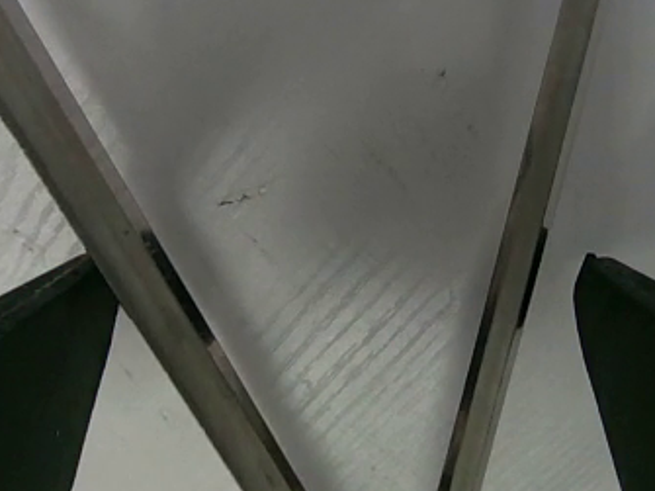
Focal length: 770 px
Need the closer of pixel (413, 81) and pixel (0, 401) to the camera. pixel (0, 401)
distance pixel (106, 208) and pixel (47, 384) 4.2 cm
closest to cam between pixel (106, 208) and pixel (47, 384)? pixel (47, 384)
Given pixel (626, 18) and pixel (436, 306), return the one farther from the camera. pixel (436, 306)
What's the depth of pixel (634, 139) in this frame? 14.6 cm
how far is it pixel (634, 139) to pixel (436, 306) 5.2 cm
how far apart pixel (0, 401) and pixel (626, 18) 12.1 cm
